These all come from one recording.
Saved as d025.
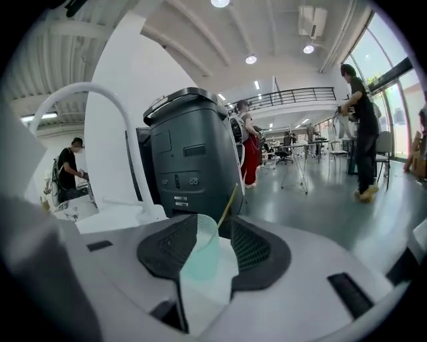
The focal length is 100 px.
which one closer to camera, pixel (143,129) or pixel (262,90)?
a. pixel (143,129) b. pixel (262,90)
a. pixel (143,129)
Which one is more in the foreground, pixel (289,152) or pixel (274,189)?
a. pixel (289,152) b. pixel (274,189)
b. pixel (274,189)
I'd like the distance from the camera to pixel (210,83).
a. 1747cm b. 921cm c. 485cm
c. 485cm
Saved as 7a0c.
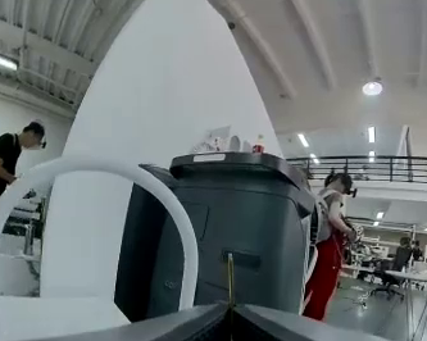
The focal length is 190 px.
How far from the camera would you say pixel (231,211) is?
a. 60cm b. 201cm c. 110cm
a. 60cm
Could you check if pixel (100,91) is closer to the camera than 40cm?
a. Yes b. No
b. No
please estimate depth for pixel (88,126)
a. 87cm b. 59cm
b. 59cm
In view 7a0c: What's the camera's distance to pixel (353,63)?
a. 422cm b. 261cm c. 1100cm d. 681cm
a. 422cm
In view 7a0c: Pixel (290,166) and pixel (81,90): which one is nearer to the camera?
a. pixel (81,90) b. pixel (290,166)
b. pixel (290,166)
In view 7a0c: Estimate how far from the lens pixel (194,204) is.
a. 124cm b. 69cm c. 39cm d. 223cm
b. 69cm
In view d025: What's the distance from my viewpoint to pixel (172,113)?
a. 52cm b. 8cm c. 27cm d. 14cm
a. 52cm
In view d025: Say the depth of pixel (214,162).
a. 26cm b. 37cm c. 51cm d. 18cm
c. 51cm
